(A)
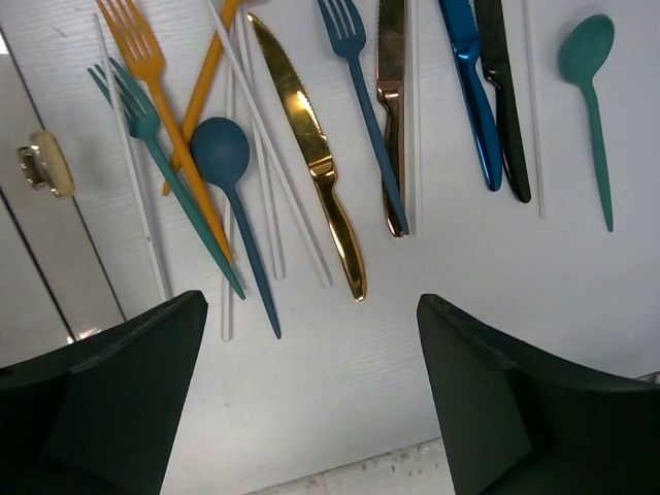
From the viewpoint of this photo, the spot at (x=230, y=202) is 28 cm away.
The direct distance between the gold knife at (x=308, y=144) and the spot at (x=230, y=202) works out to 7 cm.
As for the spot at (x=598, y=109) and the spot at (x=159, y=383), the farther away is the spot at (x=598, y=109).
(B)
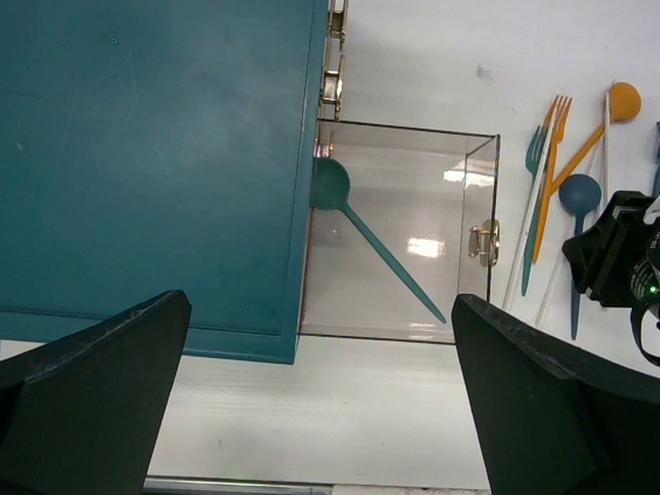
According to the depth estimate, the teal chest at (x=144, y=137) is 25 cm from the camera.
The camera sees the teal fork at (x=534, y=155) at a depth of 48 cm.
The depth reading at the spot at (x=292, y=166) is 25 cm.
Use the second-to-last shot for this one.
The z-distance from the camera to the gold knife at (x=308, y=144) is 28 cm.
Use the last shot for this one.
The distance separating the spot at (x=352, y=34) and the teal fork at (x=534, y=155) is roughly 23 cm.
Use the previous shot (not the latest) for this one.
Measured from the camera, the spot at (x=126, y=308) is 30 cm away.
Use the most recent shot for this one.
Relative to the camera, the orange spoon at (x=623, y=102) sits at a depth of 48 cm.
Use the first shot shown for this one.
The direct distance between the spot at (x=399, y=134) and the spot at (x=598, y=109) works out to 16 cm.
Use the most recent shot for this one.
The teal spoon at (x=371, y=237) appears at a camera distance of 47 cm.
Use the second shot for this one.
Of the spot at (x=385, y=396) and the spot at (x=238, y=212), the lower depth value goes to the spot at (x=238, y=212).
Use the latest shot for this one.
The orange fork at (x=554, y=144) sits 48 cm from the camera.
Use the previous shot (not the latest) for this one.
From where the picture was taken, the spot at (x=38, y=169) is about 22 cm away.
